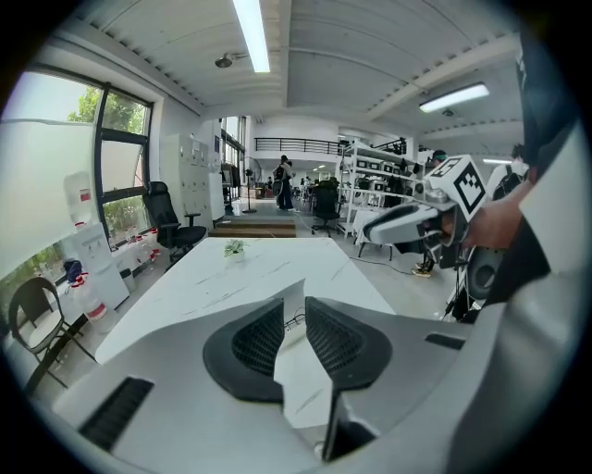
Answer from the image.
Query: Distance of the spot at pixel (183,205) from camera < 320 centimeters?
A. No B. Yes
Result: B
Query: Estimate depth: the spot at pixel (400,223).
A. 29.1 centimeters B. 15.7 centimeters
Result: B
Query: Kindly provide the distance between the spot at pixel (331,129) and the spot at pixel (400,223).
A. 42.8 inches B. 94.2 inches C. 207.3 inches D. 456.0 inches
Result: C
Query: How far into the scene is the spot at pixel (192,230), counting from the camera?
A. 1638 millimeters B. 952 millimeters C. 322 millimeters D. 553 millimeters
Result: A
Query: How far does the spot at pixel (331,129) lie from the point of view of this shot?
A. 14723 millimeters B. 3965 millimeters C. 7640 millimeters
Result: B
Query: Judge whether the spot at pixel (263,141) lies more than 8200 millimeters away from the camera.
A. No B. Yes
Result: A
